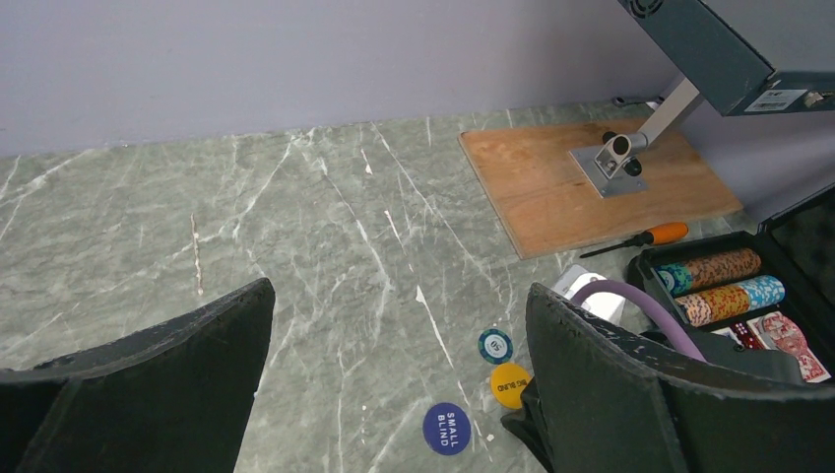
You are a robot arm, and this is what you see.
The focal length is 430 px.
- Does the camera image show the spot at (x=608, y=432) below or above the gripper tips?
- Below.
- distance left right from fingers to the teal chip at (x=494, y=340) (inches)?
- Right: 3.6 in.
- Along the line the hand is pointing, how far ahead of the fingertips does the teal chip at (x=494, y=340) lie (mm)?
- 132 mm.
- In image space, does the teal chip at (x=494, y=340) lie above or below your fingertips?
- Below.
